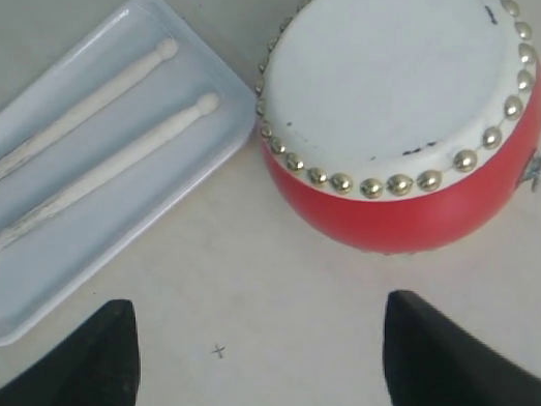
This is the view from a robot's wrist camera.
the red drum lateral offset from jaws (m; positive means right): 0.063
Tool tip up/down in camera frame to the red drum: up
